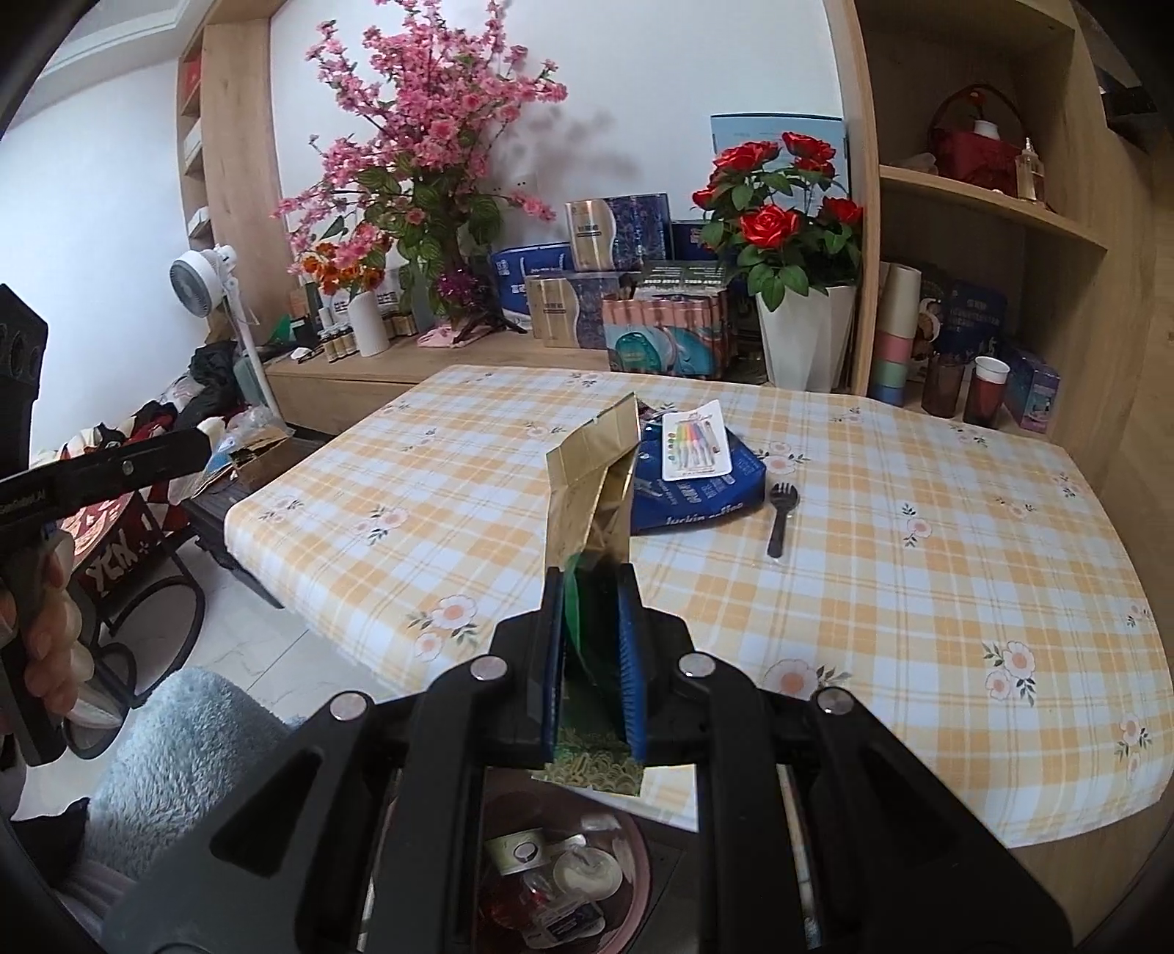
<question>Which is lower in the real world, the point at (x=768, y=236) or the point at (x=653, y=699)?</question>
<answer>the point at (x=653, y=699)</answer>
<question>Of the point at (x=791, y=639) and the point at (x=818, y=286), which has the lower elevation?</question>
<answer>the point at (x=791, y=639)</answer>
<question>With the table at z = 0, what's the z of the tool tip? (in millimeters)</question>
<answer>178 mm</answer>
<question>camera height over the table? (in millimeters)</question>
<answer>278 mm</answer>
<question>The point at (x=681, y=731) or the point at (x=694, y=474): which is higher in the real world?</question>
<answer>the point at (x=681, y=731)</answer>
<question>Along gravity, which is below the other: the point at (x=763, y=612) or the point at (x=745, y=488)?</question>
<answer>the point at (x=763, y=612)</answer>
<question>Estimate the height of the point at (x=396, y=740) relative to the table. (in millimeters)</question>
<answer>208 mm</answer>
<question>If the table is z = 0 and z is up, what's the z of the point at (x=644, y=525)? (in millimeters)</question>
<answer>16 mm</answer>
